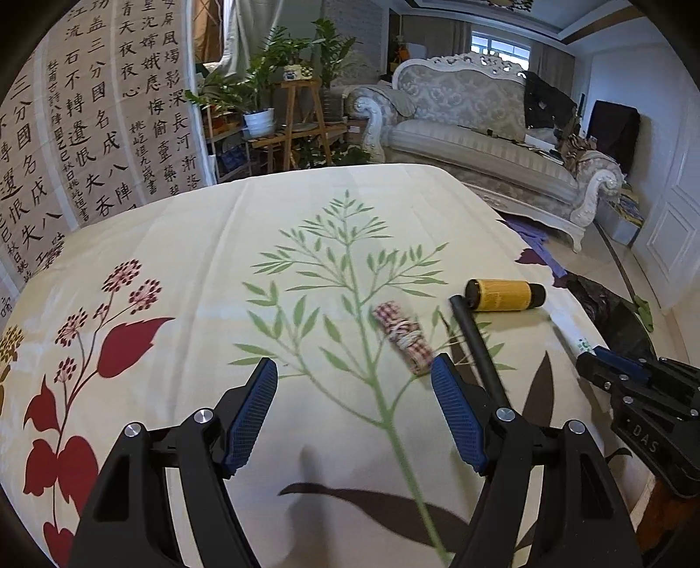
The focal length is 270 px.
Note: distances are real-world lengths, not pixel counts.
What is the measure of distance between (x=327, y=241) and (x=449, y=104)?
2.129 metres

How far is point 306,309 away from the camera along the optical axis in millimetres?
188

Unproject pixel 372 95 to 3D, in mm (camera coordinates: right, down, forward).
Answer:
(121, -1248, 1343)

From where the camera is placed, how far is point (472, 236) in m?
0.257

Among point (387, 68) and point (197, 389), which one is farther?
point (387, 68)

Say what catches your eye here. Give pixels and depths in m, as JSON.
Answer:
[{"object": "checked roll", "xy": [403, 339], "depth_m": 0.158}, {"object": "yellow bottle", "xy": [503, 295], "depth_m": 0.174}, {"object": "black stick", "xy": [477, 345], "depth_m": 0.160}]

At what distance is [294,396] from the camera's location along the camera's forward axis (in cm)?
14.2

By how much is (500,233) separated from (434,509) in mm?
272

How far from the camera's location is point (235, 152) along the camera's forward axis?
4.179ft

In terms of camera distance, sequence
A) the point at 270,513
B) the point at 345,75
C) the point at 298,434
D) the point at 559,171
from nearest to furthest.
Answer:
the point at 270,513, the point at 298,434, the point at 559,171, the point at 345,75

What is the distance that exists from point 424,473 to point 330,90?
1.557 m

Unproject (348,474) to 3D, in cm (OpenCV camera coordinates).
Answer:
(-0.3, 9.1, 11.3)

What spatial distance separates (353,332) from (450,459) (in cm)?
10.0

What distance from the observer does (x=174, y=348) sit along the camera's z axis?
0.158 metres

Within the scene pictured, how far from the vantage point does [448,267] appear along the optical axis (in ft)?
0.728

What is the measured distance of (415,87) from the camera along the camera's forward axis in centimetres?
165.9

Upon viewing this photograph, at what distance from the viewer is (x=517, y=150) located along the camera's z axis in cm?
123.1

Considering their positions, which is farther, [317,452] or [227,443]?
[317,452]
